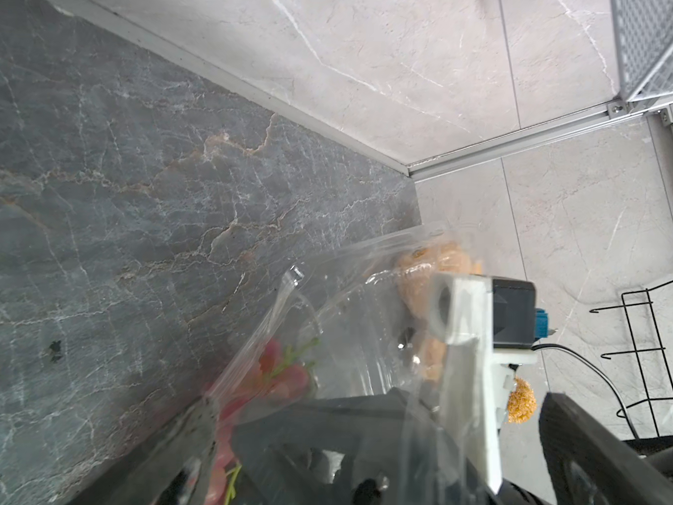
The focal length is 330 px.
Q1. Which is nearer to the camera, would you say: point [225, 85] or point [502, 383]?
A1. point [502, 383]

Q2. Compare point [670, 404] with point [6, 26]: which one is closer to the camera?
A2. point [6, 26]

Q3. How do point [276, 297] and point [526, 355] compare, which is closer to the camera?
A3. point [526, 355]

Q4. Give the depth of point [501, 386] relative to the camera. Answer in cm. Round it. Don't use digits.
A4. fifteen centimetres

